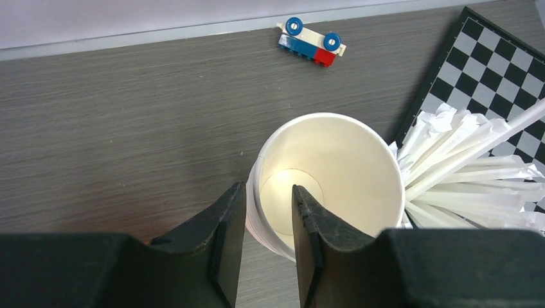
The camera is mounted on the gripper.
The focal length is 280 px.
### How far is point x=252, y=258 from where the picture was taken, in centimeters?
I'd estimate 42.3 cm.

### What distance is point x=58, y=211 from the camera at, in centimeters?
The camera is 40.4 cm from point x=58, y=211.

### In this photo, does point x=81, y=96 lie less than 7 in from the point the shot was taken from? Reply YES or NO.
NO

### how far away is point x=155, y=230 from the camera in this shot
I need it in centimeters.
It's 41.5 cm away.

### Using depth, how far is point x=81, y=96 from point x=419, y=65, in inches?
It's about 22.8 in.

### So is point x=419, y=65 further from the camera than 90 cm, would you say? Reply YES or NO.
NO

